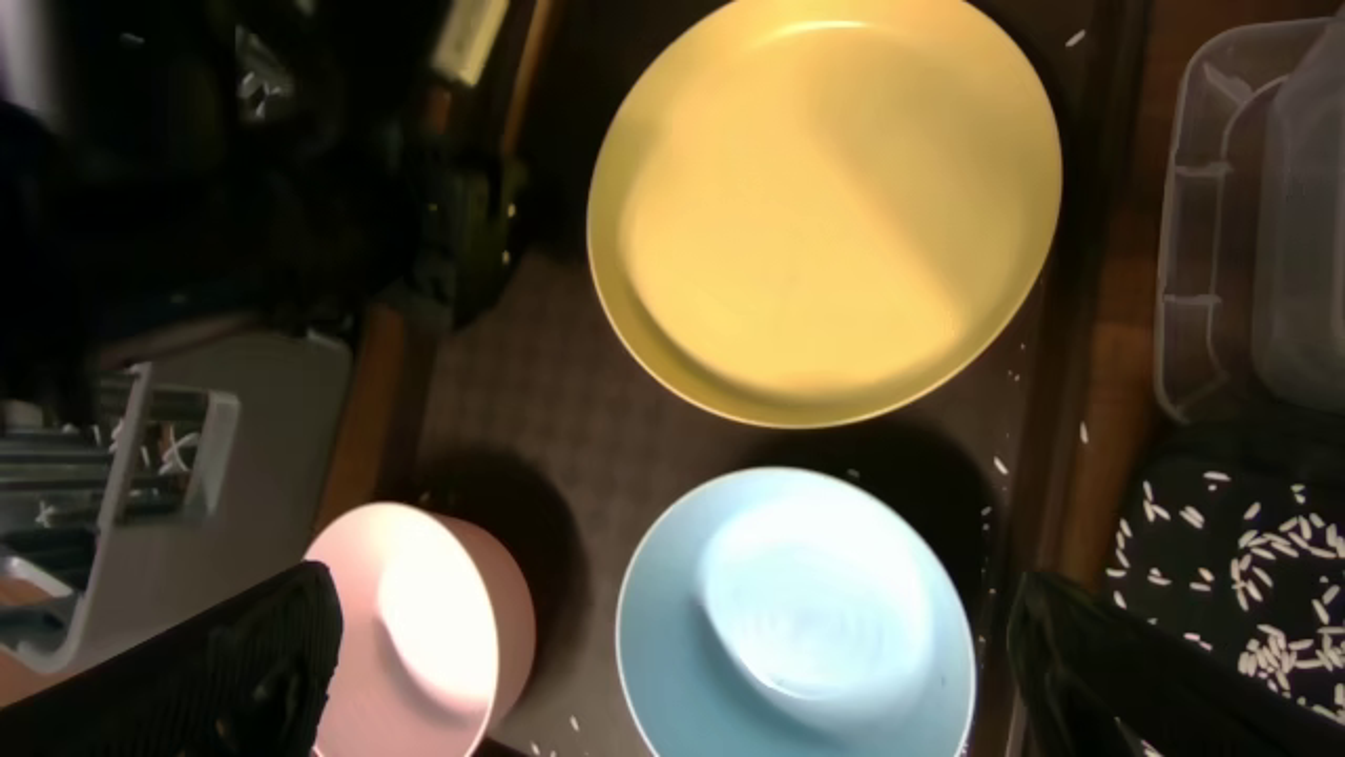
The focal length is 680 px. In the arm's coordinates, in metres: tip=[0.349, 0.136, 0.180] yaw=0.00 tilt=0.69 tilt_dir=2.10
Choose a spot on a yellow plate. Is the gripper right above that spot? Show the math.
Yellow plate: pixel (824, 196)
Going straight down, the gripper lands at: (849, 535)
Gap right in the image ~ -0.006 m
Gap up in the image ~ 0.137 m
Image right, in the arm's axes = (cos(yaw), sin(yaw)) = (cos(0.00), sin(0.00)) = (1.000, 0.000)
Image up, in the arm's axes = (-sin(yaw), cos(yaw)) = (0.000, 1.000)
Move = gap right * image right + gap up * image up = -0.006 * (1.000, 0.000) + 0.137 * (0.000, 1.000) = (-0.006, 0.137) m
Goal = tip + move = (0.349, 0.136) + (-0.006, 0.137) = (0.343, 0.273) m
Distance to move = sqrt((-0.006)**2 + 0.137**2) = 0.137 m
Lined up (within 0.02 m)? 0.137 >= 0.02, so no
